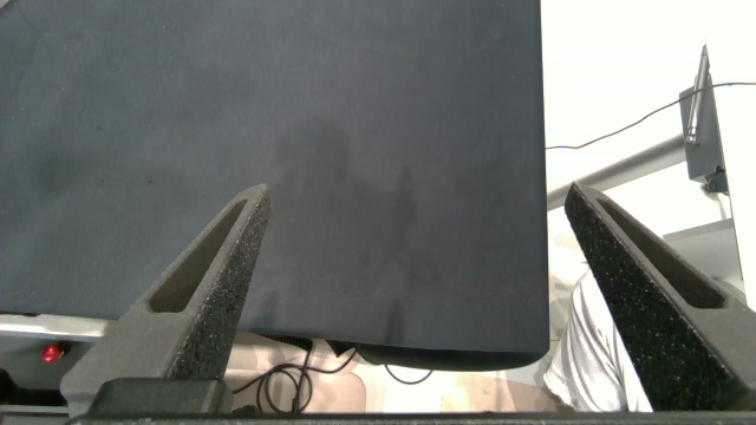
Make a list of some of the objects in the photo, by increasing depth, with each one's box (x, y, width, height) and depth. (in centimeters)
silver pen: [685, 45, 25, 99]; 60.6 cm
red button: [41, 344, 24, 18]; 63.8 cm
white cloth: [543, 272, 109, 140]; 87.9 cm
black cable: [232, 351, 125, 62]; 97.3 cm

